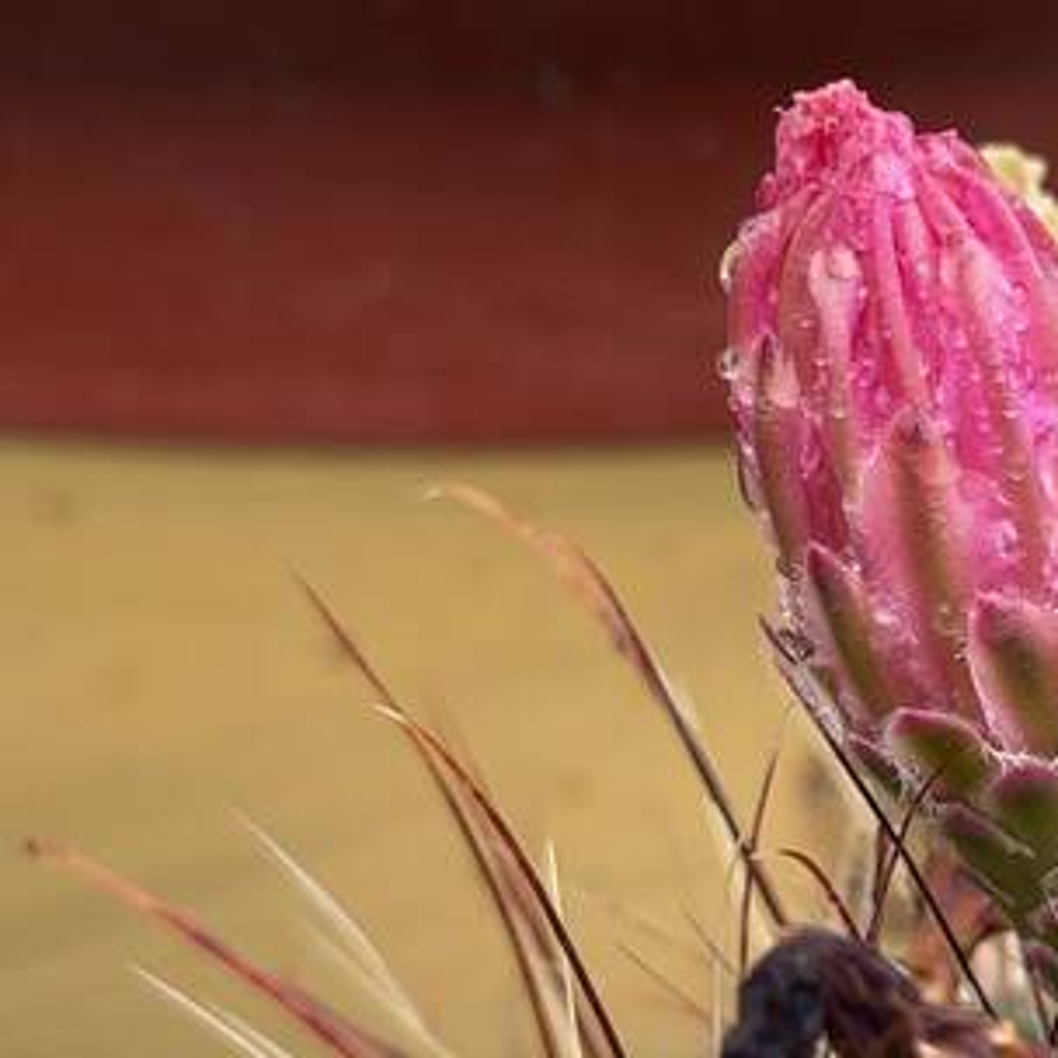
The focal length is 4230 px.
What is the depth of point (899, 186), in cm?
14.9
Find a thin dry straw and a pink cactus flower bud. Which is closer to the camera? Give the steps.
Thin dry straw: at (635, 656), depth ≈ 18.8 cm
Pink cactus flower bud: at (962, 523), depth ≈ 14.8 cm
Compare the depths: 14.8 < 18.8
Closer to the camera: pink cactus flower bud
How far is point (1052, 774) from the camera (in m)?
0.15
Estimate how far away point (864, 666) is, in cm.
15.1
